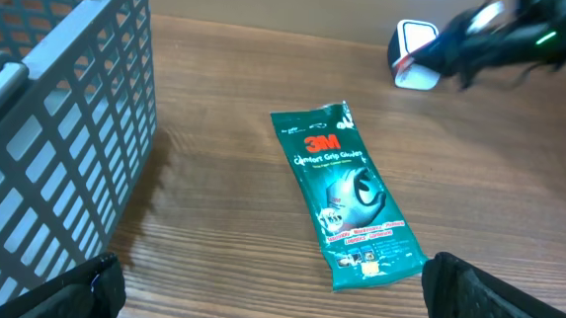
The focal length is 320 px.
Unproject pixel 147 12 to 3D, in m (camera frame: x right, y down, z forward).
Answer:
(-0.138, -0.149, 0.321)

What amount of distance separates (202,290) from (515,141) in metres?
0.601

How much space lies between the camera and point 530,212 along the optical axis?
1.635ft

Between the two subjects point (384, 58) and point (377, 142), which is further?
point (384, 58)

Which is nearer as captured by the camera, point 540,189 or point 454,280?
point 454,280

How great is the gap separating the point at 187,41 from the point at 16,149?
522 millimetres

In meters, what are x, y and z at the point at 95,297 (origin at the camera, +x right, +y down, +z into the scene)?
(-0.048, 0.036, 0.081)

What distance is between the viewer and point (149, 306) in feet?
1.120

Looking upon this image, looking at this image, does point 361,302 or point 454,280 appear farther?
point 361,302

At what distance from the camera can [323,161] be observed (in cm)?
48.0

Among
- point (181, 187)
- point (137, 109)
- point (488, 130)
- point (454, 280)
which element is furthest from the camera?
point (488, 130)

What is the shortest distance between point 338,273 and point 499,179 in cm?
34.9

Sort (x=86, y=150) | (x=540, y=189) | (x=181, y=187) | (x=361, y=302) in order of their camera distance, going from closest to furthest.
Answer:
(x=86, y=150), (x=361, y=302), (x=181, y=187), (x=540, y=189)

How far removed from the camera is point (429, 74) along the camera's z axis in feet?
2.046

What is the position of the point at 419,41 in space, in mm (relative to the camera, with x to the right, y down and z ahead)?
(267, -230, 627)

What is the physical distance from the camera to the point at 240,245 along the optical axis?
398 millimetres

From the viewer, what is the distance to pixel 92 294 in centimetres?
8.0

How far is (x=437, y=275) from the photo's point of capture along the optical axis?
0.094 meters

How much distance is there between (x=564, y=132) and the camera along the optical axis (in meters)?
0.635

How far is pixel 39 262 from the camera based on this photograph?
21.8cm

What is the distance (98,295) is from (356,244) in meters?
0.350

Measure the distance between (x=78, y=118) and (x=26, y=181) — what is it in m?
0.064

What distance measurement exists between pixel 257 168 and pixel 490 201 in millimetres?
366
